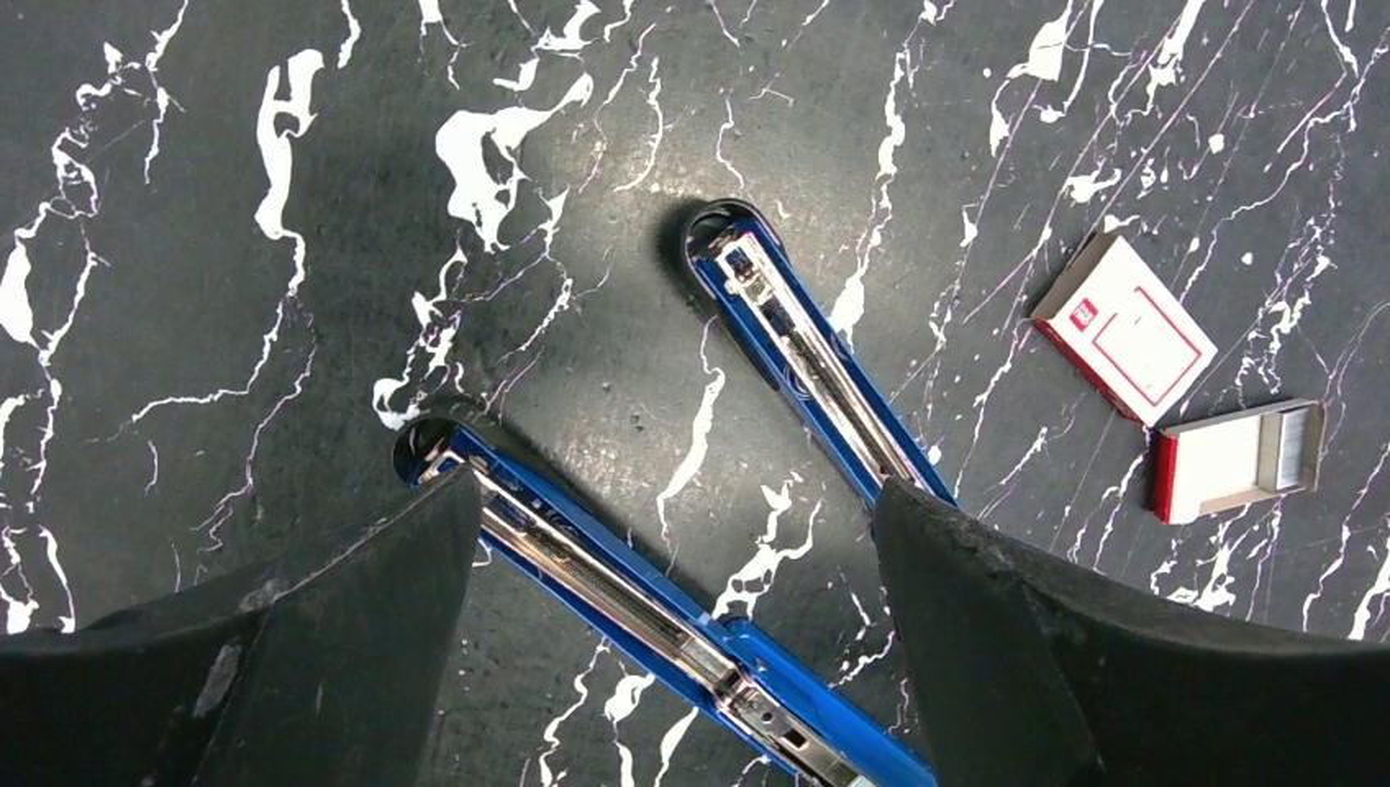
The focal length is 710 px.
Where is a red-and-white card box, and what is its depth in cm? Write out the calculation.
Location: (1117, 323)
Opposite edges: (1082, 370), (1166, 289)
Apparent span = √((1166 - 1082)² + (370 - 289)²) = 117 px
True span ≈ 4.2 cm
Distance from the camera = focal length × true span / apparent span = 710 × 4.2 / 117 = 25.5 cm
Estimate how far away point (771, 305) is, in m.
0.208
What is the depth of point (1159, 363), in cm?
26.3
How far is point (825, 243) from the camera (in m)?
0.235
